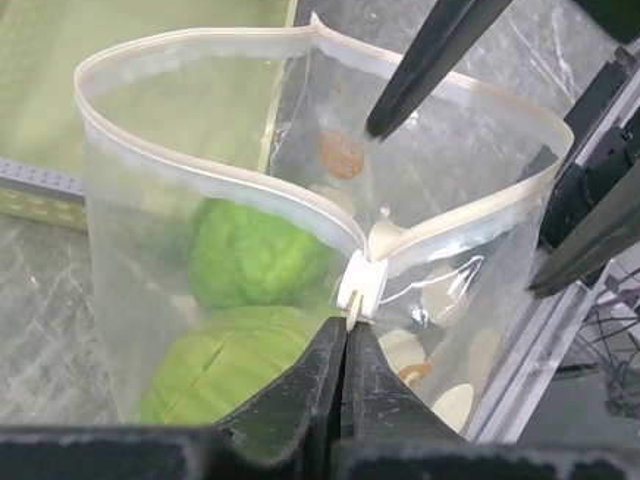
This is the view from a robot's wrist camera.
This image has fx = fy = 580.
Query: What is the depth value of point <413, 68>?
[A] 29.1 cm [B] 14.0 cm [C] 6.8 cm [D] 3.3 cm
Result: [B]
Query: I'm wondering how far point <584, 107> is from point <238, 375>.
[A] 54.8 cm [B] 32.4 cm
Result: [A]
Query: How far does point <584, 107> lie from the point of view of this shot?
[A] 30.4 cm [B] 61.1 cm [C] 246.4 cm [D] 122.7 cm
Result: [B]
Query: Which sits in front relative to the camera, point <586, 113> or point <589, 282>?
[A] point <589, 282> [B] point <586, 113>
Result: [A]
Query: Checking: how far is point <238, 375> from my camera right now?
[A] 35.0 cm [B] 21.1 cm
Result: [B]
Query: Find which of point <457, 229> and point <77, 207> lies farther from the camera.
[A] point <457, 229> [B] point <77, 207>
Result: [B]
